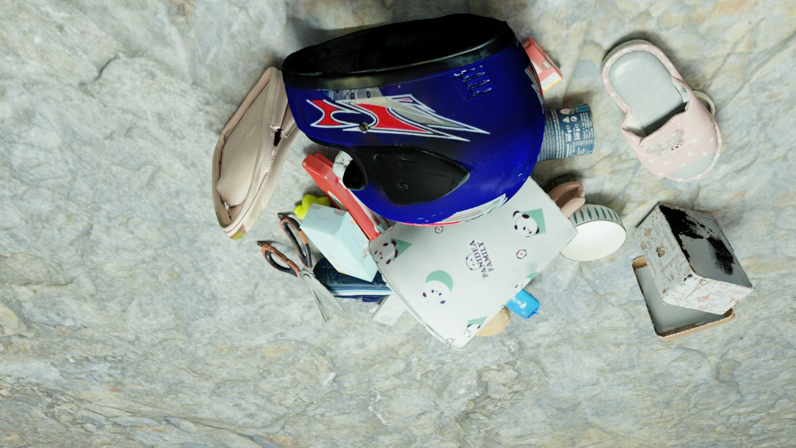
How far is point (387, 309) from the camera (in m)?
1.158
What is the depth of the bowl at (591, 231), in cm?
100.7
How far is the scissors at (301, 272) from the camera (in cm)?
105.5
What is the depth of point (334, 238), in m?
0.961
